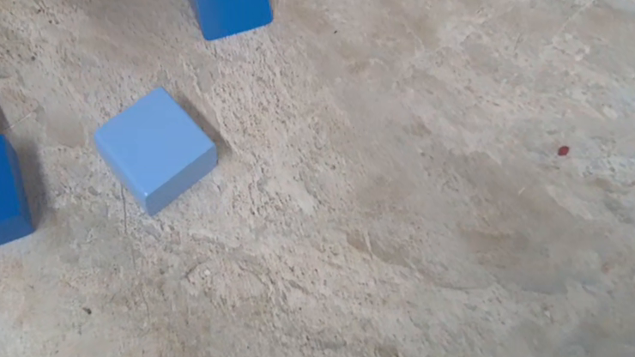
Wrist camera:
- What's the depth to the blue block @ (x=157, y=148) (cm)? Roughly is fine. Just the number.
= 20
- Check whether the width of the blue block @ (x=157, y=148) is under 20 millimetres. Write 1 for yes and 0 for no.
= 0
